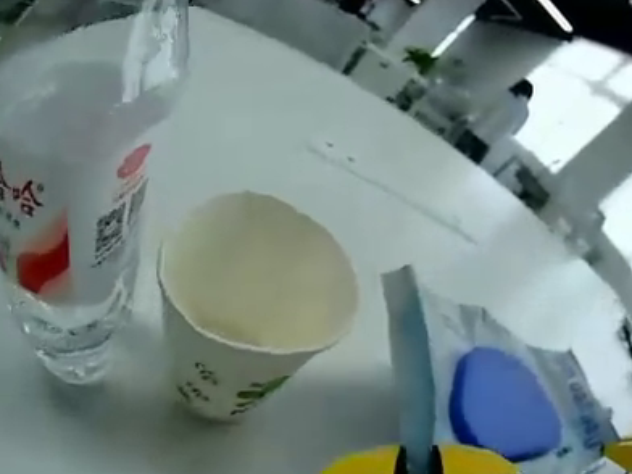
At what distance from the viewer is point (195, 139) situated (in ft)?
0.986

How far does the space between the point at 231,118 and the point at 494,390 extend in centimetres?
36.2

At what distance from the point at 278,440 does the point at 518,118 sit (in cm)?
325.8

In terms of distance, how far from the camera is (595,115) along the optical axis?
7.651 feet

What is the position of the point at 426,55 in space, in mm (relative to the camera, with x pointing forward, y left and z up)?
(3150, -1010, 1981)

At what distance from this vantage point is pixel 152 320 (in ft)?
0.527

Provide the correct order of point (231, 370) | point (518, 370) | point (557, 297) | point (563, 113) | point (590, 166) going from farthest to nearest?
point (563, 113), point (590, 166), point (557, 297), point (518, 370), point (231, 370)

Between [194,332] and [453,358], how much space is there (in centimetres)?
14.0

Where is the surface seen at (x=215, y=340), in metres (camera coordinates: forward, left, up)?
(0.082, 0.027, -0.025)

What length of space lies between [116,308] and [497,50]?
5.442 metres

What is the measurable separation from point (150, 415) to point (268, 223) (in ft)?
0.324

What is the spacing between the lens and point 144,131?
78 mm

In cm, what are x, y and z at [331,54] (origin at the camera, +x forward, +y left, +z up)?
(96.0, -1.1, 57.1)

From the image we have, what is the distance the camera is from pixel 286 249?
14.2 centimetres

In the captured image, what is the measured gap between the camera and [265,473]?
127 mm

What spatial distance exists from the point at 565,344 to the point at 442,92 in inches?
122.35

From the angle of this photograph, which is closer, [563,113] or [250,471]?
[250,471]

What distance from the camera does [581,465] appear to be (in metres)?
0.142

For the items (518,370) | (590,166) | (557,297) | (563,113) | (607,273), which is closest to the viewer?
(518,370)

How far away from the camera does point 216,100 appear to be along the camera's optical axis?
38.0cm

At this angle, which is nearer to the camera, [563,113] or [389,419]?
[389,419]

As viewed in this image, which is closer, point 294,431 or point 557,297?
point 294,431

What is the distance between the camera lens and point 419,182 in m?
0.532
